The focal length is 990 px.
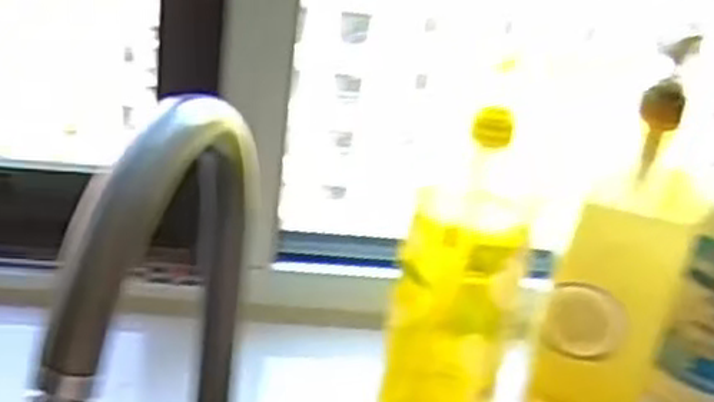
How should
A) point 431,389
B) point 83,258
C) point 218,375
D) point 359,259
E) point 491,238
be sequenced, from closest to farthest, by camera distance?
1. point 83,258
2. point 218,375
3. point 491,238
4. point 431,389
5. point 359,259

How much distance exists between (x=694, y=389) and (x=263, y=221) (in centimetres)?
35.9

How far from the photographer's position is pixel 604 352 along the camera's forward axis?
70.9 cm

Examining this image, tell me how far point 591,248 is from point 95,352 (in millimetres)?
428

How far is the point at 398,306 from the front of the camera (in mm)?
686

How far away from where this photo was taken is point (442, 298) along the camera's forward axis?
671mm

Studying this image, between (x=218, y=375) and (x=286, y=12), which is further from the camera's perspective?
(x=286, y=12)

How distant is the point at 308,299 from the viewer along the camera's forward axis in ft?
2.721

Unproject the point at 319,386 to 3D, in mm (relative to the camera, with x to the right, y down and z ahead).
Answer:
(-35, 172, 920)

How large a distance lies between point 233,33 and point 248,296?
0.228 metres

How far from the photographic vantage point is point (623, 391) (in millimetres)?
746

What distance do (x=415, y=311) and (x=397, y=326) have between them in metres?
0.022

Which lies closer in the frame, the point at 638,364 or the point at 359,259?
the point at 638,364

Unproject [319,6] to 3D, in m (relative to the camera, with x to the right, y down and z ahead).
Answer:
(-0.035, -0.181, 0.922)

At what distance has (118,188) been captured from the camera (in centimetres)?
34.3

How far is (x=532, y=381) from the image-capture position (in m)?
0.768

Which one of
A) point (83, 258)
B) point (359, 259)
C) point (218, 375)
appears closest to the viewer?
point (83, 258)

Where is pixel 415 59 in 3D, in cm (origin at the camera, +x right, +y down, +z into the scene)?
(5.4, -13.1, 92.4)

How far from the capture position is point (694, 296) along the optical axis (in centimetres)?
75.8

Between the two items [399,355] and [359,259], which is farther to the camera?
[359,259]

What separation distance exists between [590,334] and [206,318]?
305 millimetres

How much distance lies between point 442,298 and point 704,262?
212 millimetres

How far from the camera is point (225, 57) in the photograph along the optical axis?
0.706 m
